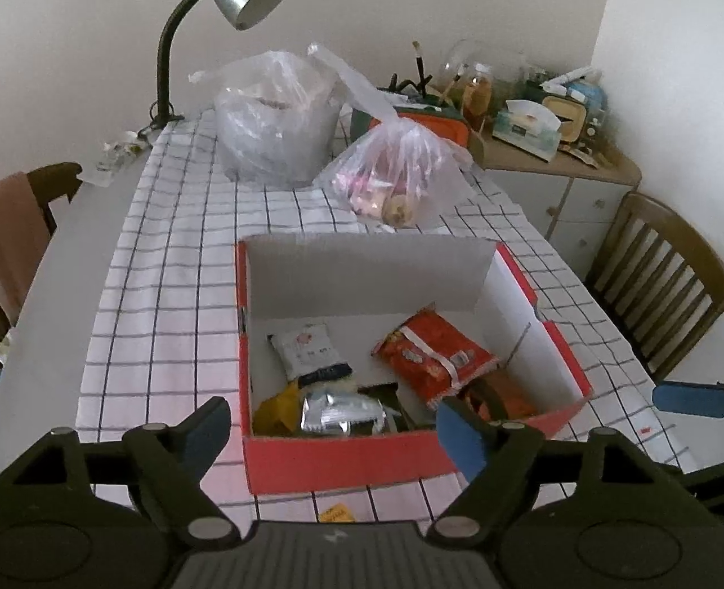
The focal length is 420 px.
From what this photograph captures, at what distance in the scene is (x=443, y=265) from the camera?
454 mm

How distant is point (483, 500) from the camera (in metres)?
0.067

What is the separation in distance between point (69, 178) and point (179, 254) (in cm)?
37.5

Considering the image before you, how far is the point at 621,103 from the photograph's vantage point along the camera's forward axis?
3.344 feet

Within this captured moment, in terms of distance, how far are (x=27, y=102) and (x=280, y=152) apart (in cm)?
71.3

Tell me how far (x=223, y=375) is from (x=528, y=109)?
0.911 meters

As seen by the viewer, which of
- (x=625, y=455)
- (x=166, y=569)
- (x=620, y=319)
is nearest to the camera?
(x=166, y=569)

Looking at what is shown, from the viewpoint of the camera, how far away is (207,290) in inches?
18.54

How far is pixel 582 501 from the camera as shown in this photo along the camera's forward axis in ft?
0.202

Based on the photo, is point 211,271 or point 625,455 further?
point 211,271

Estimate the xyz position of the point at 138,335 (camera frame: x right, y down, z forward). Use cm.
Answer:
(-23.7, 4.3, 40.3)

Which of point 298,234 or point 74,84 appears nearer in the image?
point 298,234

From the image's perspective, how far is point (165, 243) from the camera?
1.707 ft

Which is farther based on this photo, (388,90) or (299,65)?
(388,90)

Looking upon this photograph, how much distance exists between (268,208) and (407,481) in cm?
43.7

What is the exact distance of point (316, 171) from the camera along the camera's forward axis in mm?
666

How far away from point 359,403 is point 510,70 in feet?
3.595

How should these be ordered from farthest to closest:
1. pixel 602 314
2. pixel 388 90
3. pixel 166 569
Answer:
pixel 388 90, pixel 602 314, pixel 166 569

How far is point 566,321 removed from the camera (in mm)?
523

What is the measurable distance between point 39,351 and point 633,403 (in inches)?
27.54

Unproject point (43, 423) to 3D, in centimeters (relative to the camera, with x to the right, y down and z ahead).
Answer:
(-30.1, 12.2, 30.3)

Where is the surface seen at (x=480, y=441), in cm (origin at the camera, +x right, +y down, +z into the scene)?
(3.2, 3.9, 10.5)

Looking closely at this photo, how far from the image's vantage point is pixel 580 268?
117.2 cm
